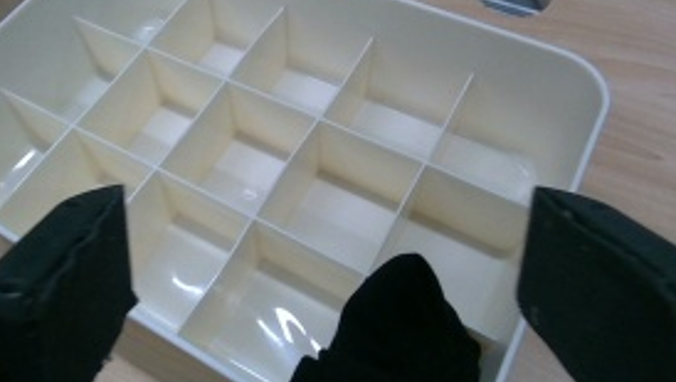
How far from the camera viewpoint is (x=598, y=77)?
9.75 inches

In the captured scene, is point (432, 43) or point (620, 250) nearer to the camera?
point (620, 250)

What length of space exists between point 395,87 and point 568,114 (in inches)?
3.72

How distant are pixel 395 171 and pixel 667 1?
0.243 m

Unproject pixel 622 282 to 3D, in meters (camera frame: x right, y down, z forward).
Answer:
(0.037, 0.012, 0.076)

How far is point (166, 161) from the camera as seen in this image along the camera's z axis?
0.846ft

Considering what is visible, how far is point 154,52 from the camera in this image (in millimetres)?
293

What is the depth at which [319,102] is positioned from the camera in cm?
33.3

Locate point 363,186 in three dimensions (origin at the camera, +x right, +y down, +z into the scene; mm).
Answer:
(13, -3, 304)

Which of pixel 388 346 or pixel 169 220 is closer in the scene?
pixel 388 346

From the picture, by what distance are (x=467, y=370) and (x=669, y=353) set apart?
0.479ft

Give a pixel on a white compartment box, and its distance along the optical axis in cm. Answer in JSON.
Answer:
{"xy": [548, 72], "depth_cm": 26.6}

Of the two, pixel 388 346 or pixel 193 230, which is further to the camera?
pixel 193 230

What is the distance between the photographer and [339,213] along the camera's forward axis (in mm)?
298

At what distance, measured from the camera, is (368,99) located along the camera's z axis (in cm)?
33.4

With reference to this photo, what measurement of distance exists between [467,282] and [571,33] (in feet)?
0.626

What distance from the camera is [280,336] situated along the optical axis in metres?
0.264

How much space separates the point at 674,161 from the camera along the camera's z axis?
1.037 ft
